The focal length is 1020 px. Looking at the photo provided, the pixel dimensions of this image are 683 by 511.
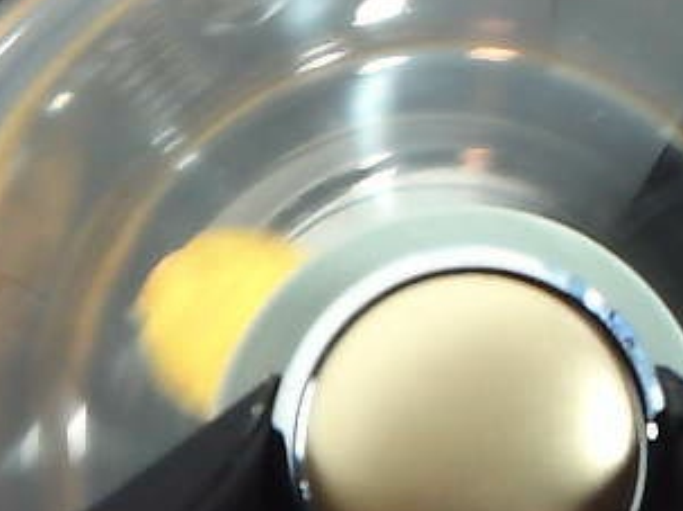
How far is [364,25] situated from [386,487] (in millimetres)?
99

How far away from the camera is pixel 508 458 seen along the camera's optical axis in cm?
10.7

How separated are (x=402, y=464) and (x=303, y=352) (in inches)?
0.64

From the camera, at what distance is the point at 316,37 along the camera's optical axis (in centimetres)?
18.3

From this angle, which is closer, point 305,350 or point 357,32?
point 305,350

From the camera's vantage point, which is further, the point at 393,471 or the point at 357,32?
the point at 357,32

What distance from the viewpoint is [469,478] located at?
0.107m

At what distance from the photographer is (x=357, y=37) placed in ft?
0.602

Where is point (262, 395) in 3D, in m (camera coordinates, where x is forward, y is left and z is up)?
(0.123, 0.009, -0.016)

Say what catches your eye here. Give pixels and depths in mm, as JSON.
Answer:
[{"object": "yellow-orange corn", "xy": [213, 311], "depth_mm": 184}]

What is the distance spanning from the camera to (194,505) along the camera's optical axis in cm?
9.8

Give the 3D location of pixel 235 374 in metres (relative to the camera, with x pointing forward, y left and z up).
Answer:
(0.132, 0.013, -0.015)

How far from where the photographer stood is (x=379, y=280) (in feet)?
0.372

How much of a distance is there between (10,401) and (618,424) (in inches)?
4.34

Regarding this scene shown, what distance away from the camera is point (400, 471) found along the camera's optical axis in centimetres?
10.8

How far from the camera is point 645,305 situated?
12.5 cm

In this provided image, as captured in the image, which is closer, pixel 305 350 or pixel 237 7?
pixel 305 350

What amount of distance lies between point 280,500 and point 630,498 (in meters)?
0.038
